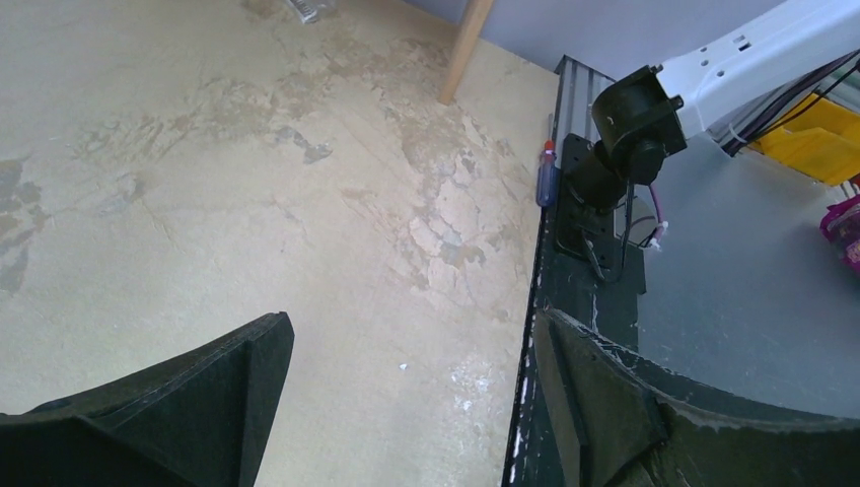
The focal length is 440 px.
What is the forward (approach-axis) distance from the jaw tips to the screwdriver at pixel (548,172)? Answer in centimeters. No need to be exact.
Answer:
33 cm
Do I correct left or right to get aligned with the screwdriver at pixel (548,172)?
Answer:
Right
